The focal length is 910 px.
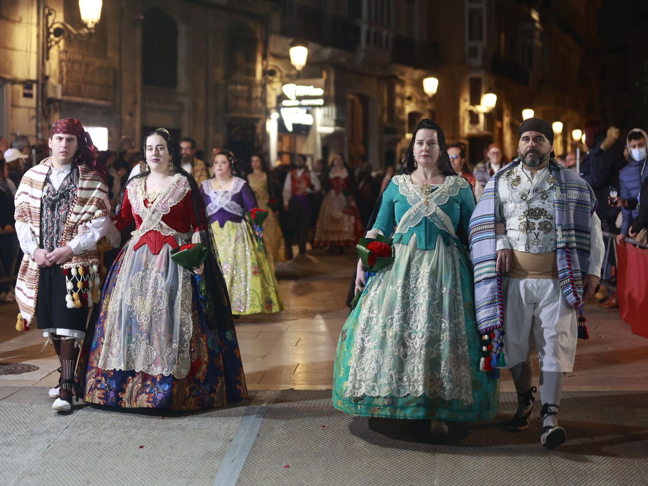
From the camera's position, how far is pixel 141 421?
17.7 ft

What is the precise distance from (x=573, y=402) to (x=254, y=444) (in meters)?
2.16

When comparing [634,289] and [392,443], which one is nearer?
[392,443]

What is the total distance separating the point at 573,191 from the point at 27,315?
11.2 feet

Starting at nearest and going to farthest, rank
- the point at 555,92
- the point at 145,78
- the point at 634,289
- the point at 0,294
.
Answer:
the point at 634,289, the point at 0,294, the point at 145,78, the point at 555,92

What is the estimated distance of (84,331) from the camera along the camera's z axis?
576 cm

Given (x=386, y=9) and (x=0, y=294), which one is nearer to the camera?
(x=0, y=294)

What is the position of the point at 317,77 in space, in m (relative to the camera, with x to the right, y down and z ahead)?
(-0.19, -4.77, 26.27)

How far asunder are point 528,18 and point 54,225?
37.5m

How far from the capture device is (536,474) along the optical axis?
4.52 meters

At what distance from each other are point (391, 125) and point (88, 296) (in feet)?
80.8

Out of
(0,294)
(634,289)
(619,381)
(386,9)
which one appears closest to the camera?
(619,381)

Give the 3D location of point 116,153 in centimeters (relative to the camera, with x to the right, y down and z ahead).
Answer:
(-301, -130, 1314)

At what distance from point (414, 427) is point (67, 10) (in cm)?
1343

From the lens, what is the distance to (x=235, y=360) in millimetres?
5845

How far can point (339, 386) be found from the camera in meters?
5.08

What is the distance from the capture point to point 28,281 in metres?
5.78

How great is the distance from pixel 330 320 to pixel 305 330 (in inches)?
25.2

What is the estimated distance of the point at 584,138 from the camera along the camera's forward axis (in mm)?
11465

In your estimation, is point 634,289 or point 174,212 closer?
point 174,212

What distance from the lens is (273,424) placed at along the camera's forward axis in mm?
5356

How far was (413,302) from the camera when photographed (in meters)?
5.02

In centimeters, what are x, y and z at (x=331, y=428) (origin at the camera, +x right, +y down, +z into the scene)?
(4, 108, 528)
